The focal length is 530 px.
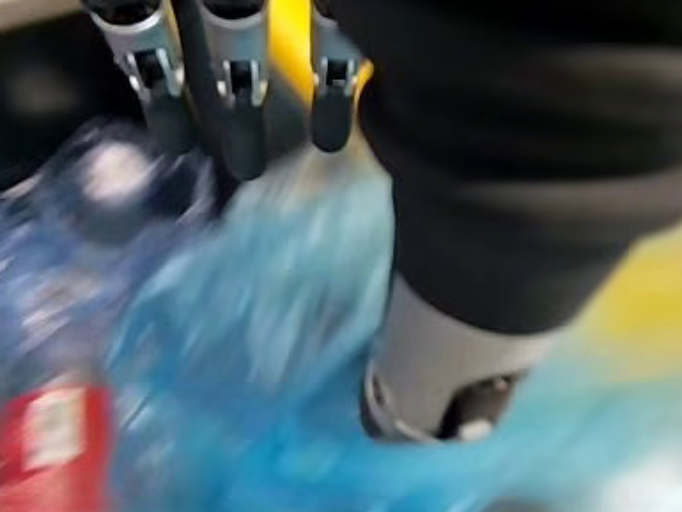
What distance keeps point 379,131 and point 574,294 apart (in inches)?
1.73

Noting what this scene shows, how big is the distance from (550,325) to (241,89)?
0.346 feet

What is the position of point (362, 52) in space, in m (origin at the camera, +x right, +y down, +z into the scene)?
(0.003, -0.024, 0.065)

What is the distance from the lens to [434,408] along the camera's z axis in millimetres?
125

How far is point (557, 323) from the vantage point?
4.01 inches

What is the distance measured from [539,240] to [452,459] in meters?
0.117

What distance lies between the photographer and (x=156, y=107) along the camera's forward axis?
0.154 meters

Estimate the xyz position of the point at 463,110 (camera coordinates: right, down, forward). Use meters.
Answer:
(0.015, -0.018, 0.067)

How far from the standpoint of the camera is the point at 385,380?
5.04 inches

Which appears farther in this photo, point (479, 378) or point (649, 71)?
point (479, 378)

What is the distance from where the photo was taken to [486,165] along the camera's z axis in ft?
0.237

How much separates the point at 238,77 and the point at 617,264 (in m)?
0.111

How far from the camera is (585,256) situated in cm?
8.1

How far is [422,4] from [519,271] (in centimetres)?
4.4

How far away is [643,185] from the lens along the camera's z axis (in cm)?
7.2

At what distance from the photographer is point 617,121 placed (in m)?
0.063

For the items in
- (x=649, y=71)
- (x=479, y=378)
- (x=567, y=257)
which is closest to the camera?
(x=649, y=71)

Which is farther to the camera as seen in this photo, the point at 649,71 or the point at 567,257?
the point at 567,257

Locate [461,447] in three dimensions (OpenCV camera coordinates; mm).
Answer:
(37, 58, 167)

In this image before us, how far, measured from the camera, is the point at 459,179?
74 mm

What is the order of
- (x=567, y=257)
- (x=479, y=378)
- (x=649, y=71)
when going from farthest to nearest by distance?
1. (x=479, y=378)
2. (x=567, y=257)
3. (x=649, y=71)
